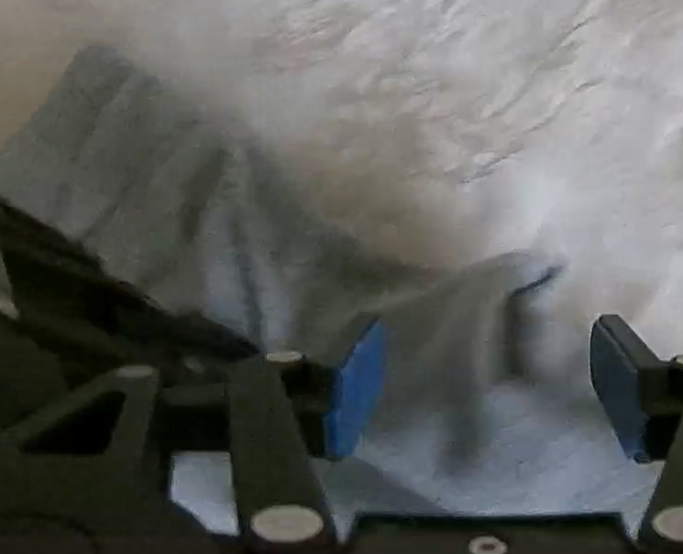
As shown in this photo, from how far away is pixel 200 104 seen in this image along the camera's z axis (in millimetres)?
332

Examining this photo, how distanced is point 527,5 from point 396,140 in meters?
0.083

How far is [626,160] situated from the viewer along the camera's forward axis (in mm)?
224

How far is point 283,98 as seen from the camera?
0.309 m

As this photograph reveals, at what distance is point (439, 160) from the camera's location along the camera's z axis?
0.848ft

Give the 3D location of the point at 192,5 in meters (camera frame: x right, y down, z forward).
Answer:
(-0.093, -0.155, 0.377)

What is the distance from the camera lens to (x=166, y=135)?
1.083 feet

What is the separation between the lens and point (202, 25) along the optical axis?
0.364m

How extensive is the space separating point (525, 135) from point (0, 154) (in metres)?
0.319

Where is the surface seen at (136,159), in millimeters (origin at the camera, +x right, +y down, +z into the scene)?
(-104, -55, 331)

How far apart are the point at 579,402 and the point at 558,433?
0.041ft

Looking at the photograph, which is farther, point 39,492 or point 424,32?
point 424,32

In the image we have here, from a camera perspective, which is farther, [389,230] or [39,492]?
[389,230]

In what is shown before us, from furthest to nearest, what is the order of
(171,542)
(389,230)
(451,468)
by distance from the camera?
1. (389,230)
2. (451,468)
3. (171,542)

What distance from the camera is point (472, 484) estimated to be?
0.190 meters

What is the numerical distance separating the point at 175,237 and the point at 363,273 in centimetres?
9.3

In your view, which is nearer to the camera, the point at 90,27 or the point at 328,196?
the point at 328,196

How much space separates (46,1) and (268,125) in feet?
0.919

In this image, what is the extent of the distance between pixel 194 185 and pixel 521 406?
17.7 centimetres

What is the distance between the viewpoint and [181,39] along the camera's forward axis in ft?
1.194

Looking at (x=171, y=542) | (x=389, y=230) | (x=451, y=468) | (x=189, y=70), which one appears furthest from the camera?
(x=189, y=70)

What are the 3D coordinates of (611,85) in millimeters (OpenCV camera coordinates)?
(101, -72, 238)

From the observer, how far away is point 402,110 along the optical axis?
10.86 inches
